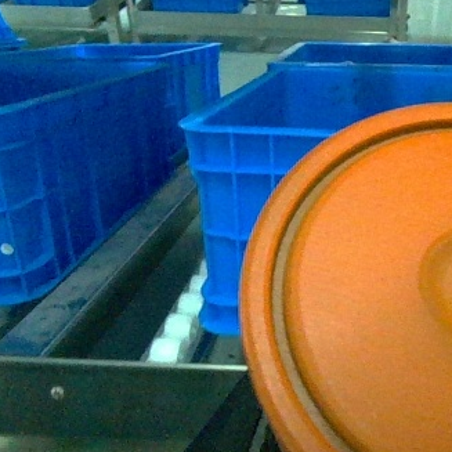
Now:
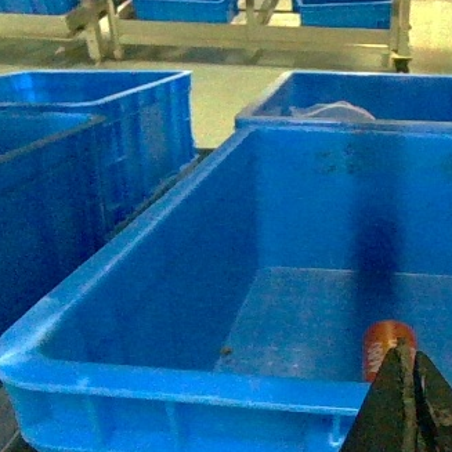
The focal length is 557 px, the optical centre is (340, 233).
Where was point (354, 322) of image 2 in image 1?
hidden
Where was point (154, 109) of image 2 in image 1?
[193, 70]
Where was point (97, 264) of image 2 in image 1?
[211, 107]
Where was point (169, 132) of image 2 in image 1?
[204, 90]
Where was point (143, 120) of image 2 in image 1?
[186, 77]
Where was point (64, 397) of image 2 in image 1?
[216, 142]
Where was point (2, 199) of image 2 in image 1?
[113, 107]
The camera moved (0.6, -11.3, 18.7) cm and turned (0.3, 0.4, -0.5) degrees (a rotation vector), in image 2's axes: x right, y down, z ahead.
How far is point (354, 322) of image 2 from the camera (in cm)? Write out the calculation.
Same point in image 1: hidden, so can't triangulate
Depth ~ 51.6 cm
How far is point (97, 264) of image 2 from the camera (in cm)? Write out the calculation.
Same point in image 1: (211, 107)
Lens distortion: small
Corrected for the turn = (211, 107) rotated by (-0.3, -0.4, 0.5) degrees = (208, 109)
Shift in y = 109 - 264 = -155 px
Pixels from centre = 109 - 233 = -124 px
Depth = (focal length * move down - pixels from centre * move ahead) / shift = (557 * (-11.3) - (-124) * 18.7) / (-155) = (-6294.1 - (-2318.8)) / (-155) = -3975.3 / (-155) = 25.6 cm
